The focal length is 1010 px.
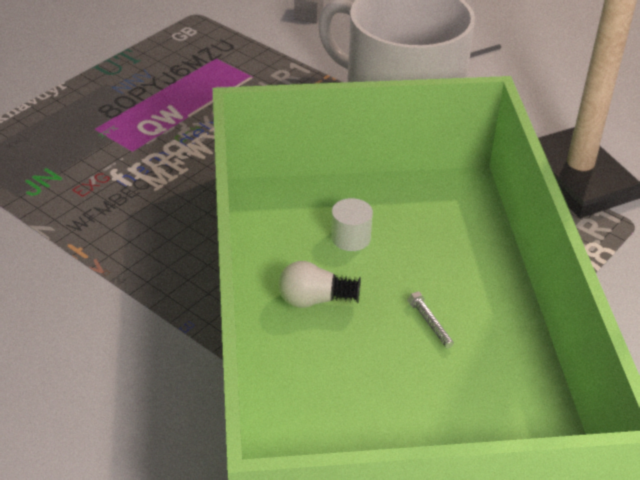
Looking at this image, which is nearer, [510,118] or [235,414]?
[235,414]

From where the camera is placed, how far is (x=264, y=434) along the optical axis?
0.547 meters

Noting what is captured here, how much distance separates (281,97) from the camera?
0.666 meters

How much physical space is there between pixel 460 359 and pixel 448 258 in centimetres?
8.5

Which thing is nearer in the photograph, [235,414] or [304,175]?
[235,414]

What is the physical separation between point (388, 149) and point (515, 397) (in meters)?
0.213

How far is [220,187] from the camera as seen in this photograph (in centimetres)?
58.8

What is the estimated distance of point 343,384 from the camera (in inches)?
22.60

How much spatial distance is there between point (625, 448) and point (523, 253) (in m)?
0.208

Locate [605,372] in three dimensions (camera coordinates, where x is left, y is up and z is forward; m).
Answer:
(-0.146, -0.068, 0.517)

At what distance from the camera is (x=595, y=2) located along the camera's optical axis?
0.908m

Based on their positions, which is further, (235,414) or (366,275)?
(366,275)

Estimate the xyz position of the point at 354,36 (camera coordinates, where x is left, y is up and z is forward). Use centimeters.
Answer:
(-2.5, 14.5, 72.2)

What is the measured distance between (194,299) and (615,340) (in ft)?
0.838

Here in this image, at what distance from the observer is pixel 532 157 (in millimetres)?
621

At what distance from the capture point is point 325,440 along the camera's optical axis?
0.545 m

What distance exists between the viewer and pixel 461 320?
61.2 cm
